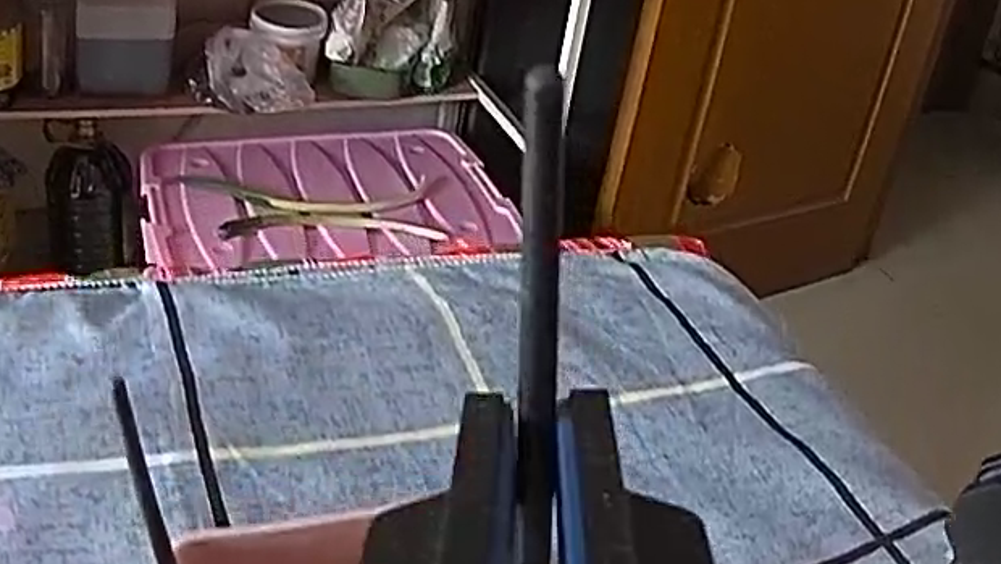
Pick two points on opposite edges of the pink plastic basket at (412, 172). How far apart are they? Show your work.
True size ≈ 53.1 cm
Opposite edges: (143, 211), (493, 183)
Size in the image = √((493 - 143)² + (211 - 183)²) = 351 px
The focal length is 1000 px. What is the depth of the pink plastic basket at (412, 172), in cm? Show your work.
Depth = focal length · true size / size in the image = 1000 · 53.1 / 351 = 151.3 cm
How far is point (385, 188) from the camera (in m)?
1.482
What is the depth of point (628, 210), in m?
1.639
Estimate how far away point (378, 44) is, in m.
1.613
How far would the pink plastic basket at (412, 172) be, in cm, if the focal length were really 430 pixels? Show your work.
Depth = focal length · true size / size in the image = 430 · 53.1 / 351 = 65.1 cm
